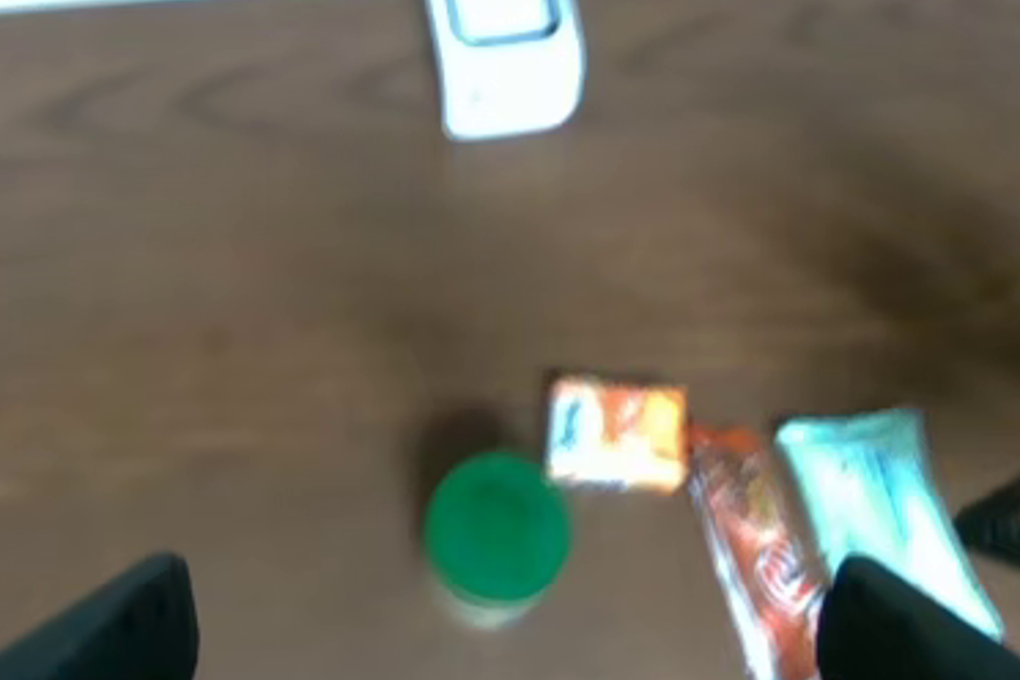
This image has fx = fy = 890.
Question: Suppose something hits the green-lidded jar on the side next to the orange packet seen at (766, 571). Does the green-lidded jar move right or left in the image?
Answer: Left

Question: Listing them left to right as the camera sees them, which should I name first, the green-lidded jar or the orange packet seen at (766, 571)?
Answer: The green-lidded jar

Question: Trimming the picture strip by strip from its bottom, does the teal packet seen at (859, 464) survive longer than the orange packet seen at (766, 571)?
Answer: Yes

Question: In top-left-origin pixel coordinates, is the y of the orange packet seen at (766, 571) minus the y of the teal packet seen at (859, 464) negative or positive?
Answer: Positive

